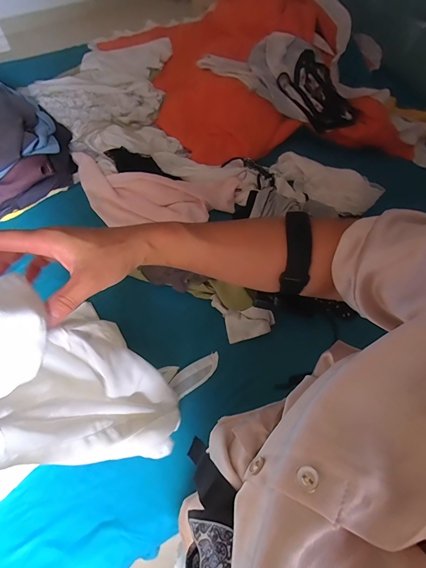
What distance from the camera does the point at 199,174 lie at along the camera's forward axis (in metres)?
0.96

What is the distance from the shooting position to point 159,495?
624 millimetres

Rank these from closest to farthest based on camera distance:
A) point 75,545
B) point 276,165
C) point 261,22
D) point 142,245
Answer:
point 142,245 < point 75,545 < point 276,165 < point 261,22

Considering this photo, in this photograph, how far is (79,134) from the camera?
1.07 meters

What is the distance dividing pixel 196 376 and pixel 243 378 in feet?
0.36

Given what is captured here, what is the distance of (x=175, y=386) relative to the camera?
71.1 cm

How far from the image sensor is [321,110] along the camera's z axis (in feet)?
3.72

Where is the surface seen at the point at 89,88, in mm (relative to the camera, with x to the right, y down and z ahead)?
(-447, -711, 1126)

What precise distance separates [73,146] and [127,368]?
95.4cm

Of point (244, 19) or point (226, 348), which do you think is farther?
point (244, 19)

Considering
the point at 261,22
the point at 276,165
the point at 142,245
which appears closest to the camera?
the point at 142,245

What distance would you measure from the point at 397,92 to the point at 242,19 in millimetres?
721

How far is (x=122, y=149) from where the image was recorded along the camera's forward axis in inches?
39.73

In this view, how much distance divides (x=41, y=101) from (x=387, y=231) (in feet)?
4.19

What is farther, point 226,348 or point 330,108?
point 330,108

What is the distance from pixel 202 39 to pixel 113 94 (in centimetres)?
58.3

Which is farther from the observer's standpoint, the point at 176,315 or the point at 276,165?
the point at 276,165

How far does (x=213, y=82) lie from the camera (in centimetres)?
112.1

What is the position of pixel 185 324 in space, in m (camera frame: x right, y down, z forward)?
(-0.067, 0.099, 0.758)

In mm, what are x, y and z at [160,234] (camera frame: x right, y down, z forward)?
(-47, -44, 274)

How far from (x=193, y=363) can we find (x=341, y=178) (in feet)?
2.37

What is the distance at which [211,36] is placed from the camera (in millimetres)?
1360

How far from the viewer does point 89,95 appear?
3.663 ft
